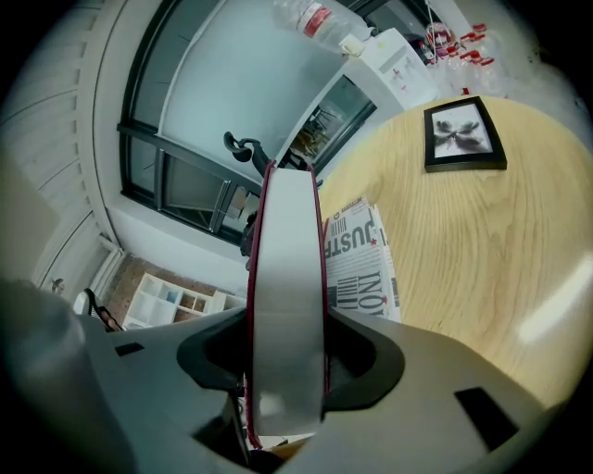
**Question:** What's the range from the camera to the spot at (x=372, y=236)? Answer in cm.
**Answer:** 16.4 centimeters

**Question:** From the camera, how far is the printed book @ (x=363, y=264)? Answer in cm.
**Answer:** 16.1 centimeters

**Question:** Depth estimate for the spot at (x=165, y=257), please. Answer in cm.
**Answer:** 172.2 centimeters

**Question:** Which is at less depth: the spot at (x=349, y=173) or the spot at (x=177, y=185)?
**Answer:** The spot at (x=349, y=173)

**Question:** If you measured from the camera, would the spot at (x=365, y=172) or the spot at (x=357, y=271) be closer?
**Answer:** The spot at (x=357, y=271)

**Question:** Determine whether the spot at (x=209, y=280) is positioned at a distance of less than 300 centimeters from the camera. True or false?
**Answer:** True

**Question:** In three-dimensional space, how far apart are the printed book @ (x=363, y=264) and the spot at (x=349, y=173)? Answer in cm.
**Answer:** 24.1 centimeters

